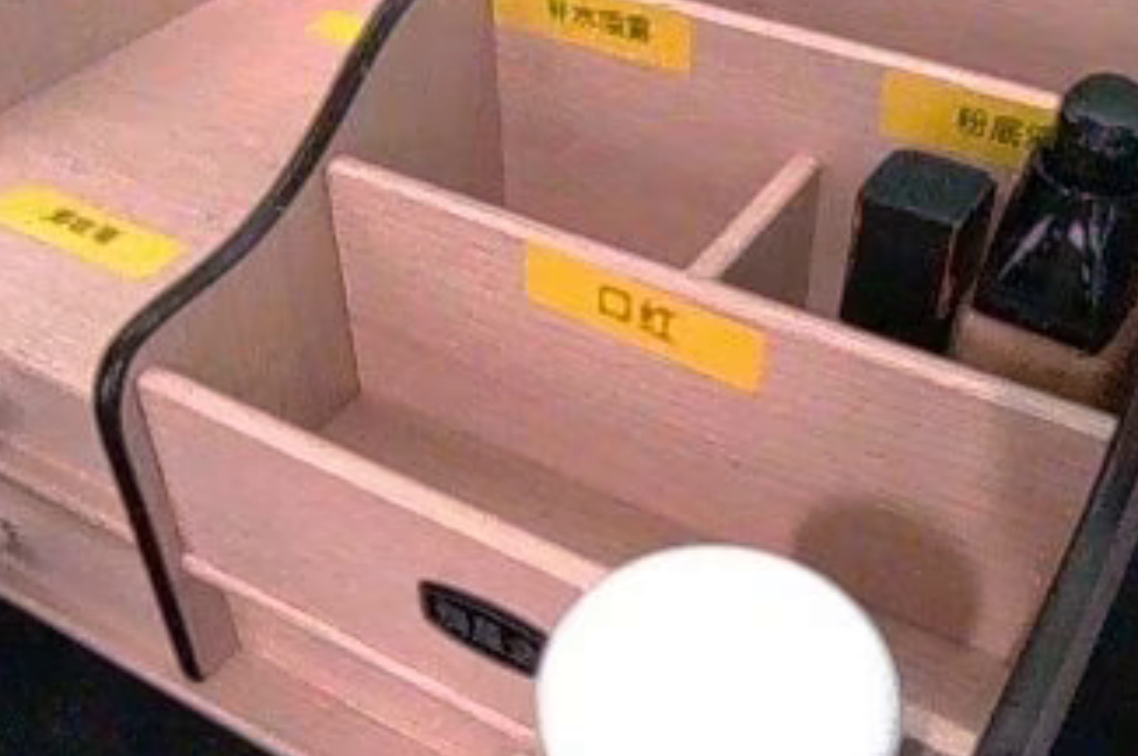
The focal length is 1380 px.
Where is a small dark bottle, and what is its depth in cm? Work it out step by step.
Position in the image: (1073, 246)
Endpoints: (1041, 330), (1135, 81)
Span in the image = √((1135 - 1041)² + (330 - 81)²) = 266 px
Real span ≈ 4.2 cm
Distance from the camera = focal length × real span / span in the image = 1380 × 4.2 / 266 = 21.8 cm
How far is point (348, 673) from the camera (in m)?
0.28
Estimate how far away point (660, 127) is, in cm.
30.3
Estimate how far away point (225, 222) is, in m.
0.30
